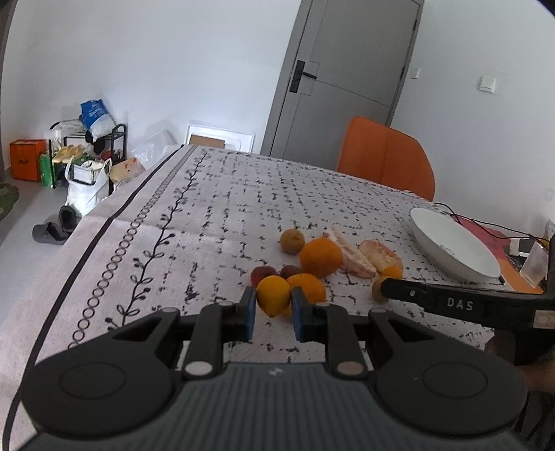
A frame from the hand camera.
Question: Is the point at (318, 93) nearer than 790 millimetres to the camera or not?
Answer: nope

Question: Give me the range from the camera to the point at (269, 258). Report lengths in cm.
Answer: 26.6

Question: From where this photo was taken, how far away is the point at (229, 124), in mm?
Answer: 1637

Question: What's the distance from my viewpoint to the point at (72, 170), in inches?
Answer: 48.7

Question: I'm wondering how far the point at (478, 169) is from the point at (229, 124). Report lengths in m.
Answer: 1.530

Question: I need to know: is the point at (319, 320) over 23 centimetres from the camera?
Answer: nope

